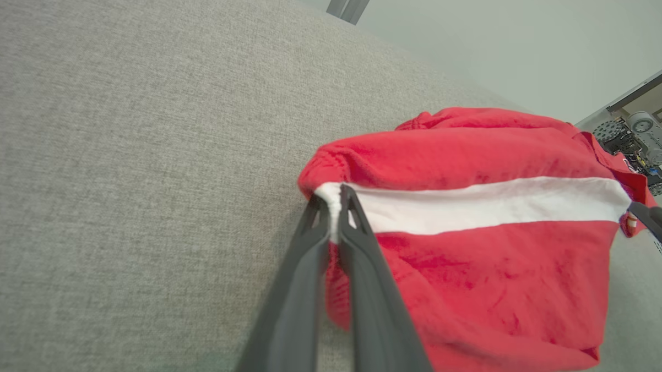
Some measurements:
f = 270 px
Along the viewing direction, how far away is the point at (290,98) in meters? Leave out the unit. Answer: 0.191
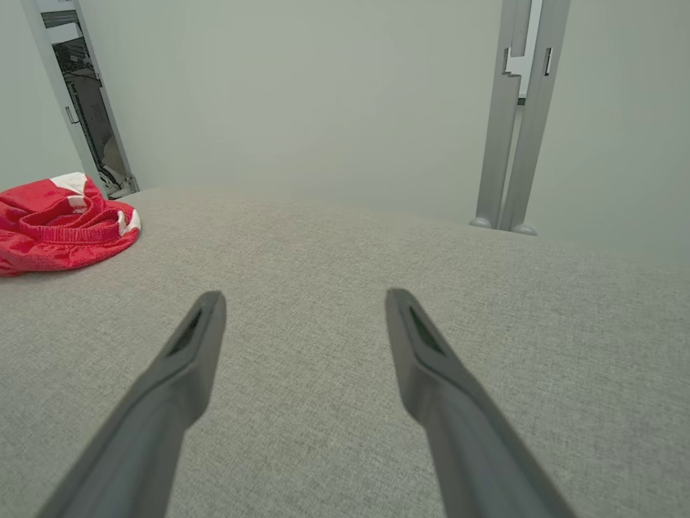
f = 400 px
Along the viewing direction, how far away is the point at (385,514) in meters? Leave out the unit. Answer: 0.184
